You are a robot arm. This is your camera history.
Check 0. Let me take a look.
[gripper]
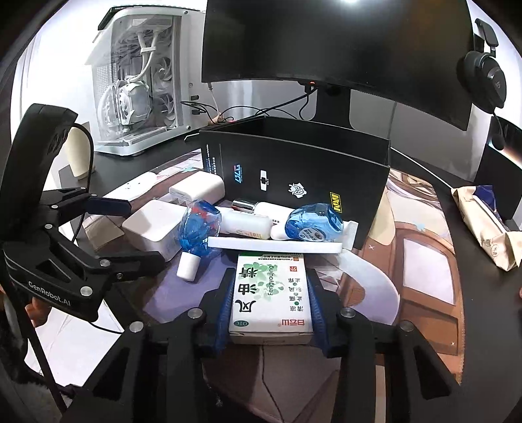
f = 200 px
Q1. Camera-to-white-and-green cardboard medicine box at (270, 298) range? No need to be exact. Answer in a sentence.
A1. The depth is 10 cm.

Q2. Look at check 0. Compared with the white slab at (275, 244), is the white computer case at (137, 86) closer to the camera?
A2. Nope

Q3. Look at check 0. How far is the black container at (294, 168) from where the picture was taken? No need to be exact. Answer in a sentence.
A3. The camera is 15 cm from the black container at (294, 168).

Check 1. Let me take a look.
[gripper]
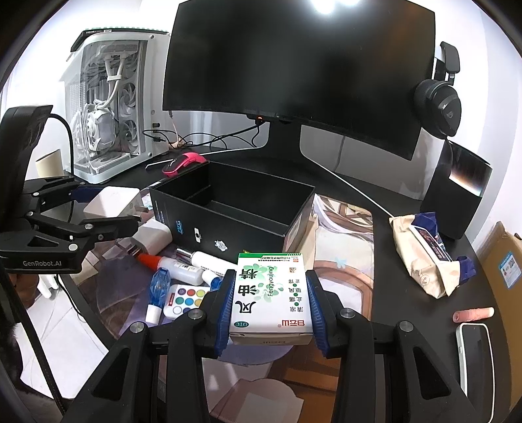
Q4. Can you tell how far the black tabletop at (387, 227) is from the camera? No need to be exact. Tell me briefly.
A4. Somewhere near 31 cm.

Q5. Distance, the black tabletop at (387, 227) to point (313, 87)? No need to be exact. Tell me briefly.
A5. Around 29 cm.

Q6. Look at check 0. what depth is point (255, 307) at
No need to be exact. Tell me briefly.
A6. Maybe 9 cm.

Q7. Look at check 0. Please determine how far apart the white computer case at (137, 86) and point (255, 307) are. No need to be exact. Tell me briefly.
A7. About 57 cm, straight-line.

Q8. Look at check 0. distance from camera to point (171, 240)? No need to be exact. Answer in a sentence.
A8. I'd estimate 14 cm.

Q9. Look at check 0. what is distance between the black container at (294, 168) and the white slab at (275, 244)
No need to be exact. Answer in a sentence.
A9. I get 6 cm.

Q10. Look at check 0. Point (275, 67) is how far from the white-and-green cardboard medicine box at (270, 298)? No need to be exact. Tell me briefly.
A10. Around 42 cm, point to point.

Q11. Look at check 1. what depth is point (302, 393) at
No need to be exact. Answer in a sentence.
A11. Point (302, 393) sits about 11 cm away.

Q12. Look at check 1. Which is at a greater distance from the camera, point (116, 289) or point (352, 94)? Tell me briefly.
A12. Point (352, 94).

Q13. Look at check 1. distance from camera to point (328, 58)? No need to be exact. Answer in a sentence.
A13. I'd estimate 27 cm.

